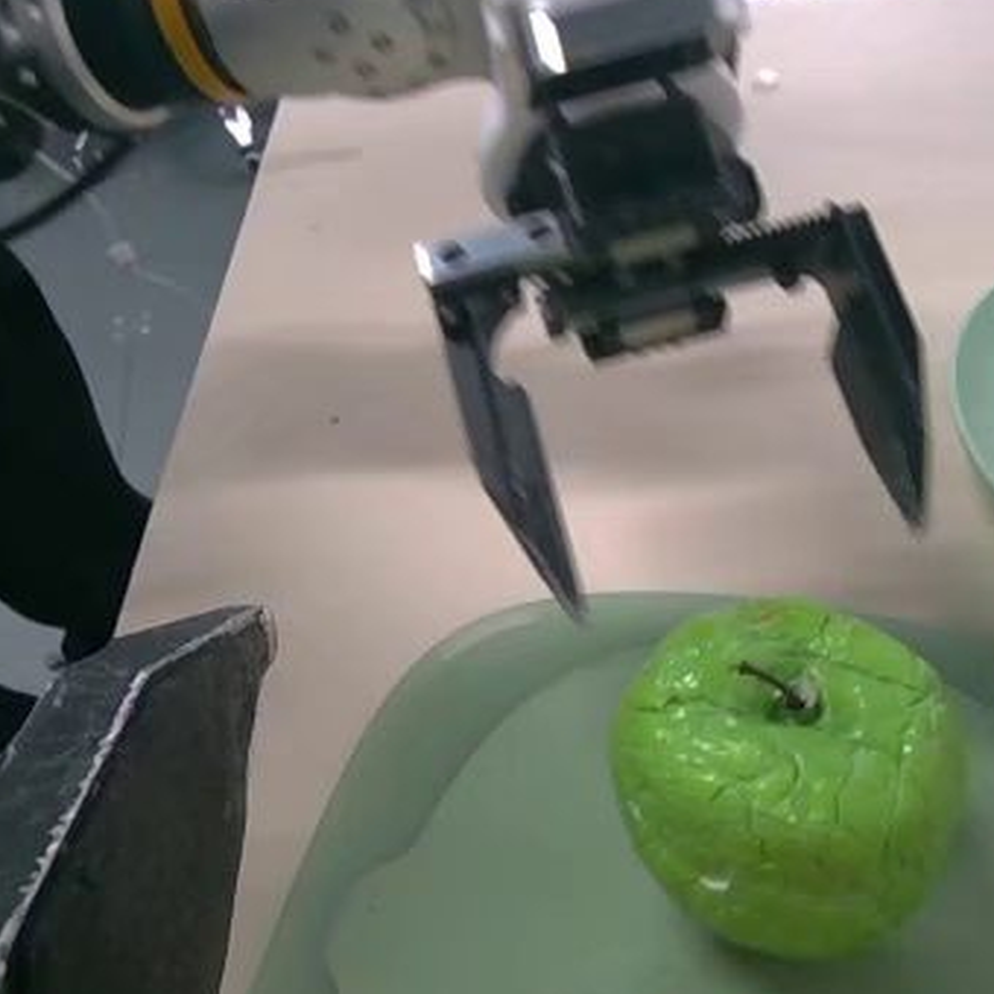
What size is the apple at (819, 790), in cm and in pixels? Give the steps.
Real size ≈ 6.9 cm
Edges: (618, 718), (951, 837)
Size in the image = √((951 − 618)² + (837 − 718)²) = 354 px
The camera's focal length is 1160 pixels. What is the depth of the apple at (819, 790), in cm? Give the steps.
Depth = focal length × real size ÷ size in the image = 1160 × 6.9 ÷ 354 = 22.6 cm
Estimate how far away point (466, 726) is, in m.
0.30
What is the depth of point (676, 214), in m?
0.24
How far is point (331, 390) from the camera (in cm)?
41.3
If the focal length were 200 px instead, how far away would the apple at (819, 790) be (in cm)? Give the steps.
Depth = focal length × real size ÷ size in the image = 200 × 6.9 ÷ 354 = 3.9 cm
